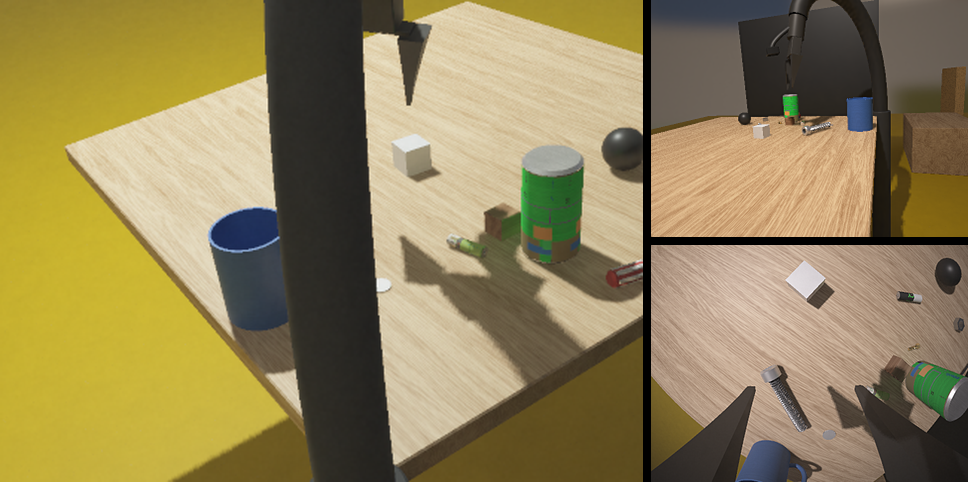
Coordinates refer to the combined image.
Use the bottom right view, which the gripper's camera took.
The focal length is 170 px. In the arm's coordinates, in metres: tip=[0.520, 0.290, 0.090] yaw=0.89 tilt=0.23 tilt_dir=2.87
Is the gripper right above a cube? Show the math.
Cube: pixel (805, 280)
Spot straight below the gripper: (807, 352)
Gap right in the picture ~ -0.003 m
Gap up in the picture ~ 0.105 m
Picture right, in the arm's axes = (cos(yaw), sin(yaw)) = (cos(0.89), sin(0.89)) = (0.629, 0.777)
Picture up, in the arm's axes = (-sin(yaw), cos(yaw)) = (-0.777, 0.629)
Move = gap right * picture right + gap up * picture up = -0.003 * (0.629, 0.777) + 0.105 * (-0.777, 0.629) = (-0.083, 0.064) m
New position = tip + move = (0.520, 0.290) + (-0.083, 0.064) = (0.437, 0.354) m
Length of the move = sqrt((-0.083)**2 + 0.064**2) = 0.105 m
Lined up (within 0.02 m)? 0.105 >= 0.02, so no
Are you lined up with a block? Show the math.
Block: pixel (897, 368)
Spot straight below the gripper: (807, 352)
Gap right in the picture ~ 0.146 m
Gap up in the picture ~ -0.021 m
Picture right, in the arm's axes = (cos(yaw), sin(yaw)) = (cos(0.89), sin(0.89)) = (0.629, 0.777)
Picture up, in the arm's axes = (-sin(yaw), cos(yaw)) = (-0.777, 0.629)
Move = gap right * picture right + gap up * picture up = 0.146 * (0.629, 0.777) + (-0.021) * (-0.777, 0.629) = (0.108, 0.100) m
New position = tip + move = (0.520, 0.290) + (0.108, 0.100) = (0.628, 0.390) m
Length of the move = sqrt(0.108**2 + 0.100**2) = 0.147 m
Lined up (within 0.02 m)? 0.147 >= 0.02, so no
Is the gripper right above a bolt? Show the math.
Bolt: pixel (783, 396)
Spot straight below the gripper: (807, 352)
Gap right in the picture ~ -0.036 m
Gap up in the picture ~ -0.069 m
Picture right, in the arm's axes = (cos(yaw), sin(yaw)) = (cos(0.89), sin(0.89)) = (0.629, 0.777)
Picture up, in the arm's axes = (-sin(yaw), cos(yaw)) = (-0.777, 0.629)
Move = gap right * picture right + gap up * picture up = -0.036 * (0.629, 0.777) + (-0.069) * (-0.777, 0.629) = (0.031, -0.071) m
New position = tip + move = (0.520, 0.290) + (0.031, -0.071) = (0.551, 0.219) m
Length of the move = sqrt(0.031**2 + (-0.071)**2) = 0.077 m
Lined up (within 0.02 m)? 0.077 >= 0.02, so no
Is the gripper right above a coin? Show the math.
Coin: pixel (829, 434)
Spot straight below the gripper: (807, 352)
Gap right in the picture ~ 0.046 m
Gap up in the picture ~ -0.161 m
Picture right, in the arm's axes = (cos(yaw), sin(yaw)) = (cos(0.89), sin(0.89)) = (0.629, 0.777)
Picture up, in the arm's axes = (-sin(yaw), cos(yaw)) = (-0.777, 0.629)
Move = gap right * picture right + gap up * picture up = 0.046 * (0.629, 0.777) + (-0.161) * (-0.777, 0.629) = (0.154, -0.066) m
New position = tip + move = (0.520, 0.290) + (0.154, -0.066) = (0.674, 0.224) m
Length of the move = sqrt(0.154**2 + (-0.066)**2) = 0.168 m
Lined up (within 0.02 m)? 0.168 >= 0.02, so no
